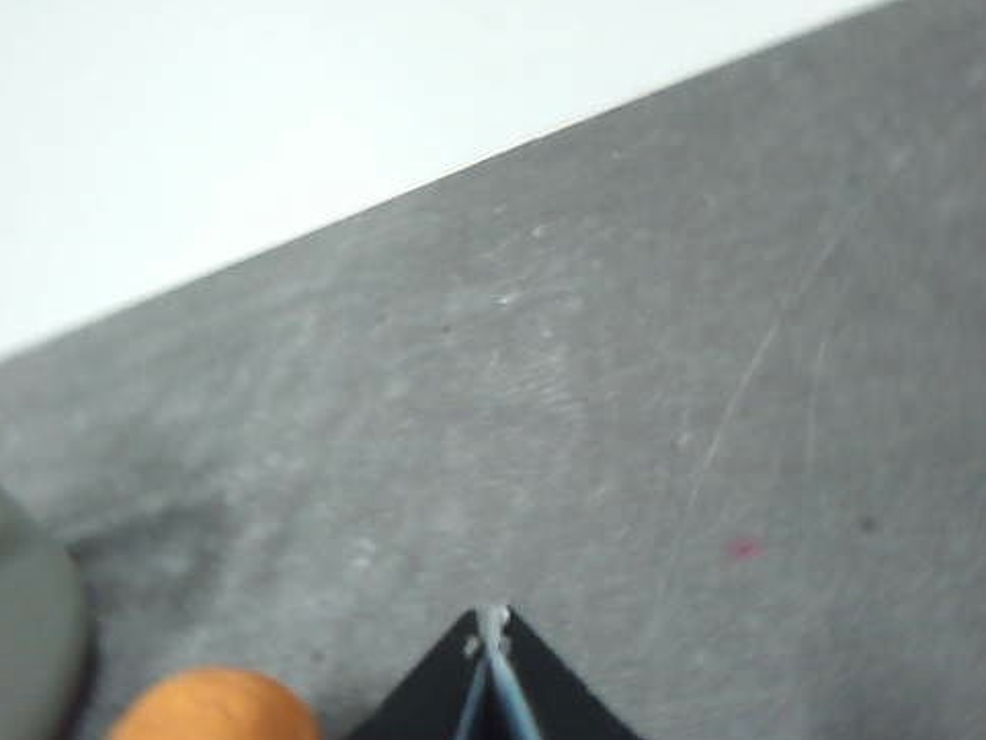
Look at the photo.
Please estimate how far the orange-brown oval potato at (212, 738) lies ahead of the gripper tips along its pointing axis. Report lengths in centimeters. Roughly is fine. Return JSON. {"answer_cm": 9}
